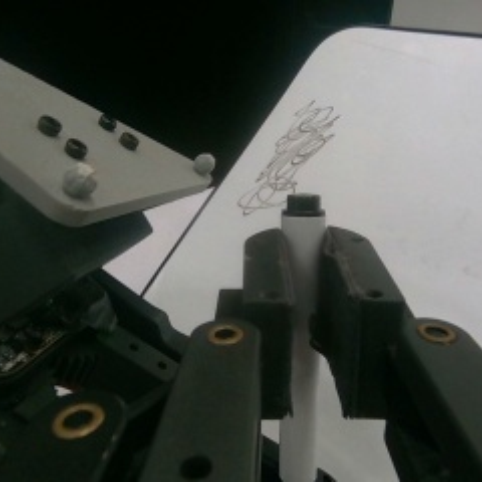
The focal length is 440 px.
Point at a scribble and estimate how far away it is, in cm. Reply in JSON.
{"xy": [308, 135], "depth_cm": 32.5}
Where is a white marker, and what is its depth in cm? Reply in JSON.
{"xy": [304, 225], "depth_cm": 10.9}
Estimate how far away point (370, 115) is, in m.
0.31
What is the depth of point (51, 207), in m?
0.08
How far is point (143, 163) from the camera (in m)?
0.11
